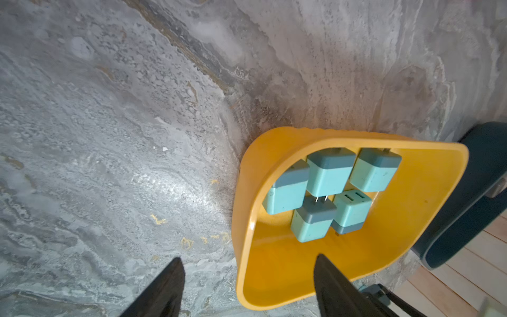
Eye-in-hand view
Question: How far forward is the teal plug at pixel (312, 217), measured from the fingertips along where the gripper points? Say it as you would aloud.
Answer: Eighty-four millimetres

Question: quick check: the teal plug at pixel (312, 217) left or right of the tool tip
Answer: Right

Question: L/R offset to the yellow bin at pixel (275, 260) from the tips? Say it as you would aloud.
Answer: Right by thirty millimetres

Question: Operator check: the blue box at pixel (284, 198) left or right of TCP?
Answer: Right

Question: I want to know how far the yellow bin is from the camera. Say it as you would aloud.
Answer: Two hundred three millimetres

